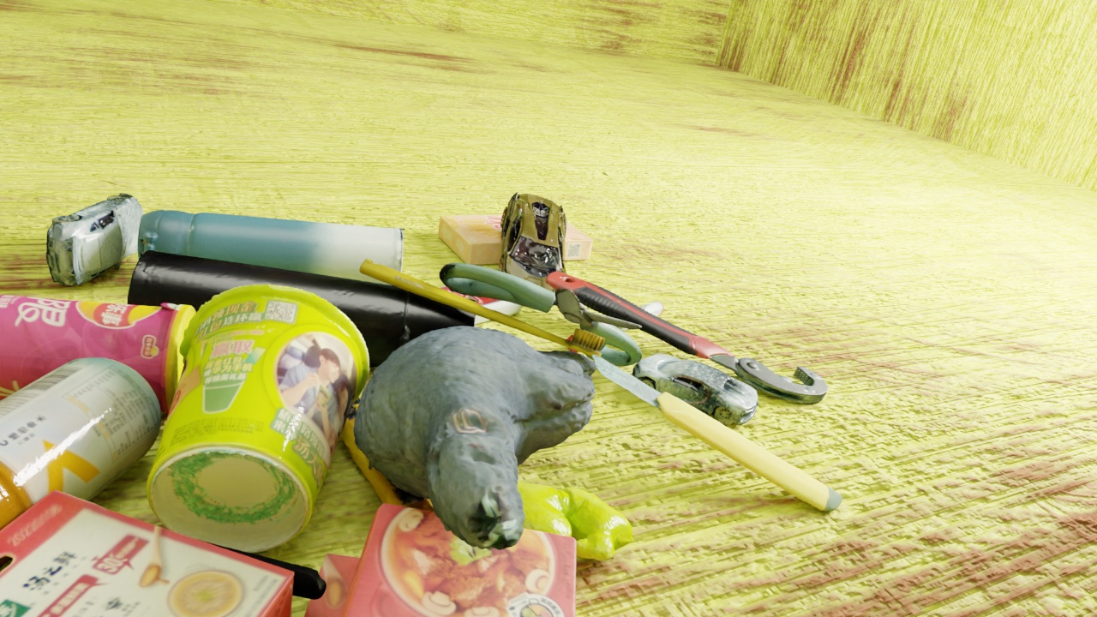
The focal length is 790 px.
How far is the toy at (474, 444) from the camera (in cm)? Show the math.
Opposite edges: (572, 352), (462, 540)
Actual span across the view ≈ 13.0 cm
Apparent span = √((572 - 462)² + (540 - 352)²) = 218 px
Distance from the camera = focal length × actual span / apparent span = 790 × 13.0 / 218 = 47.1 cm
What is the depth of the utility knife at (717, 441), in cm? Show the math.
Opposite edges: (593, 360), (837, 506)
Actual span across the view ≈ 19.9 cm
Apparent span = √((837 - 593)² + (506 - 360)²) = 284 px
Distance from the camera = focal length × actual span / apparent span = 790 × 19.9 / 284 = 55.4 cm
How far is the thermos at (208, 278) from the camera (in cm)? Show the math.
Opposite edges: (137, 262), (420, 335)
Actual span across the view ≈ 21.7 cm
Apparent span = √((420 - 137)² + (335 - 262)²) = 292 px
Distance from the camera = focal length × actual span / apparent span = 790 × 21.7 / 292 = 58.7 cm
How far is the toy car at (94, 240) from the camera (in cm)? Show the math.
Opposite edges: (46, 259), (139, 224)
Actual span across the view ≈ 8.5 cm
Apparent span = √((139 - 46)² + (259 - 224)²) = 99 px
Distance from the camera = focal length × actual span / apparent span = 790 × 8.5 / 99 = 67.8 cm
